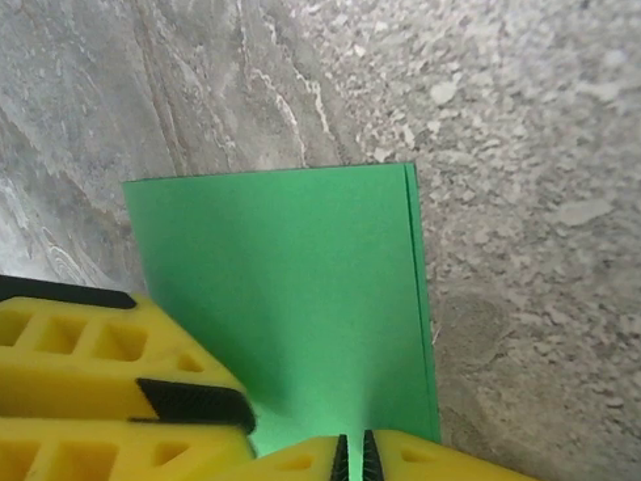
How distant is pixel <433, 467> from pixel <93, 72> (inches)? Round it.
5
